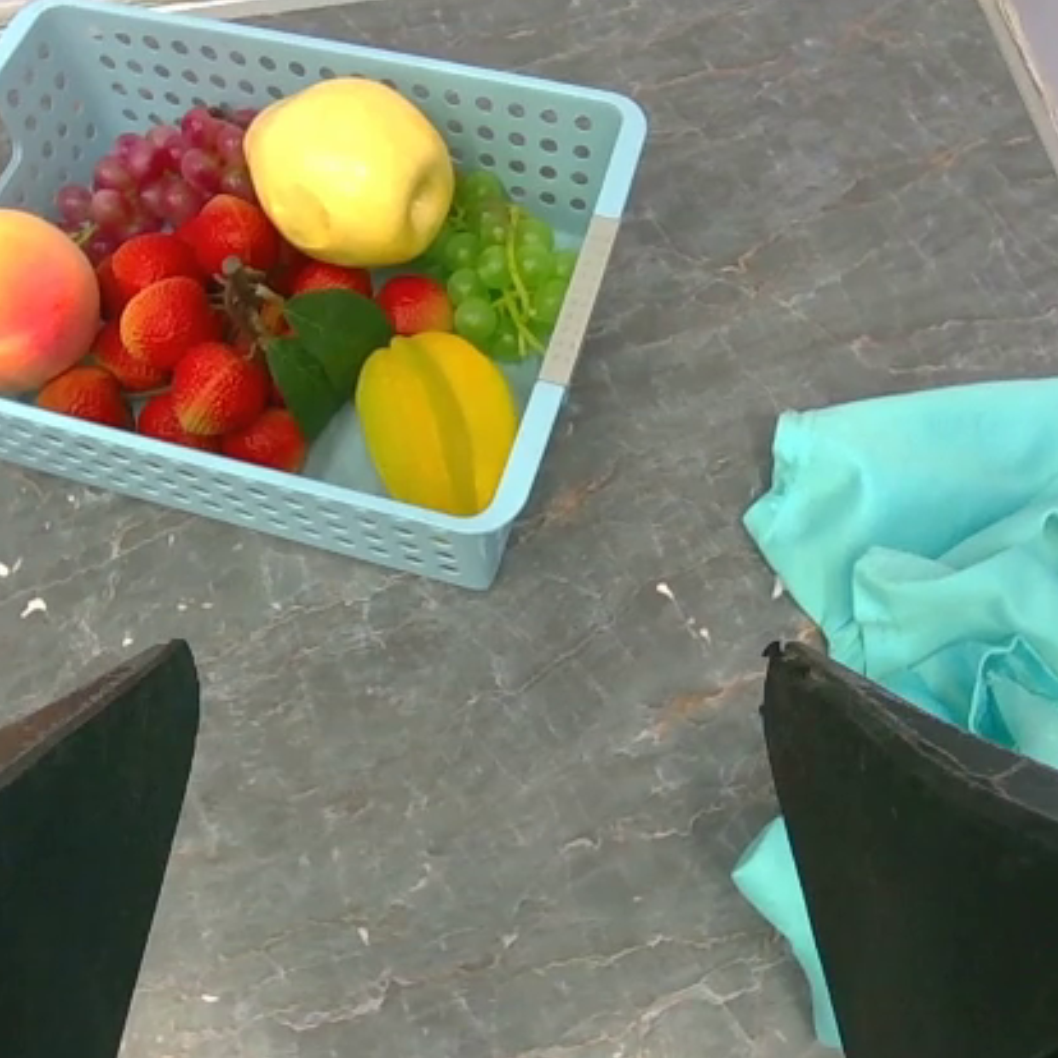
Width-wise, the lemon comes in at 3.1 in.
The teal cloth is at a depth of 13.8 in.
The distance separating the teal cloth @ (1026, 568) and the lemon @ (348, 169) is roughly 11.5 in.
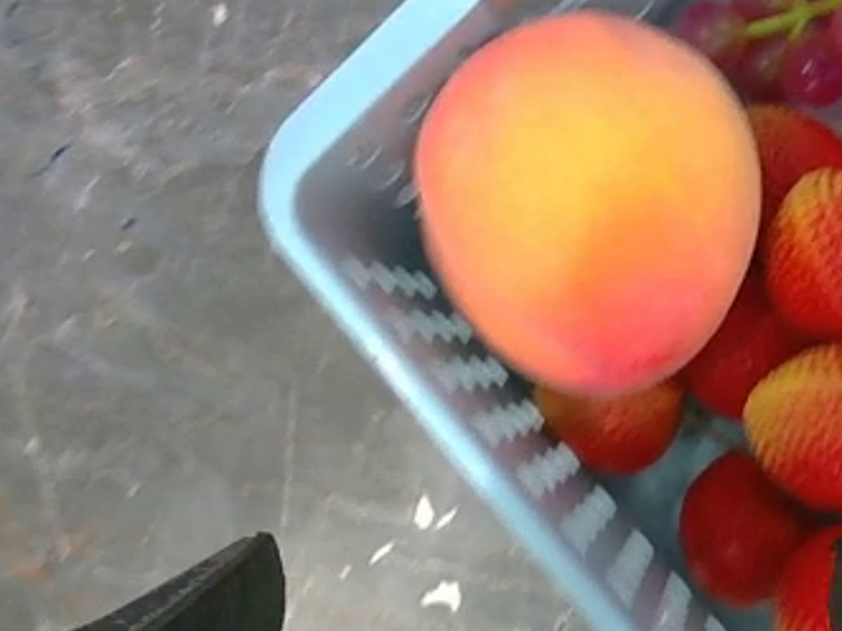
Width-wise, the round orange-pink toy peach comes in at 2.9 in.
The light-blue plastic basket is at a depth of 8.6 in.
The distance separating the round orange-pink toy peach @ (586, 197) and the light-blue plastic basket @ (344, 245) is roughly 2.4 in.
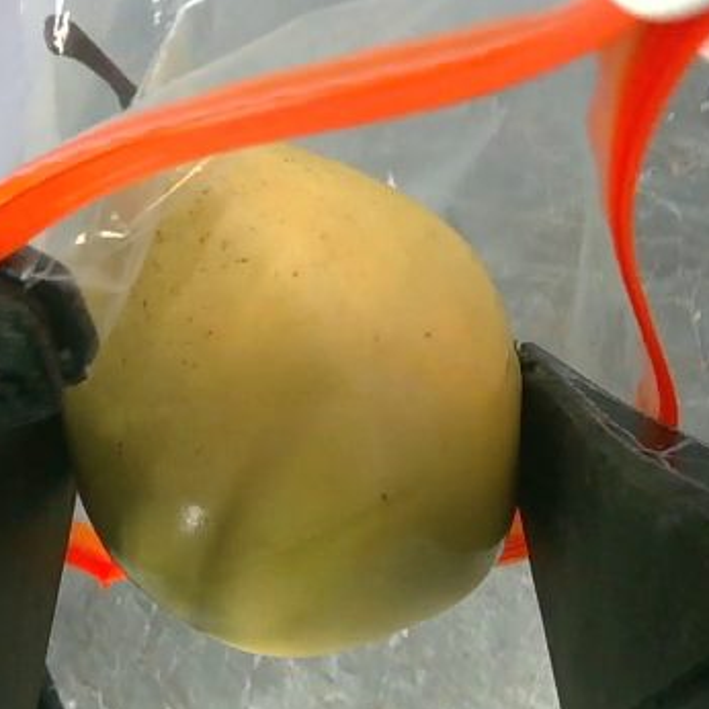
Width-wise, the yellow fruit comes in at 2.6 in.
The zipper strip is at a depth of 2.8 in.
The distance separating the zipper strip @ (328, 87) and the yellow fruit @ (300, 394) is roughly 1.8 in.
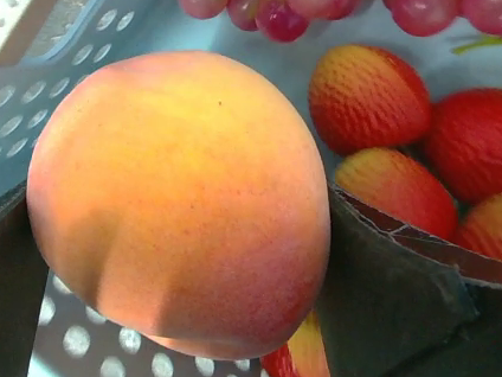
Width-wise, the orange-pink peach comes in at 2.8 in.
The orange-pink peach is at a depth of 3.6 in.
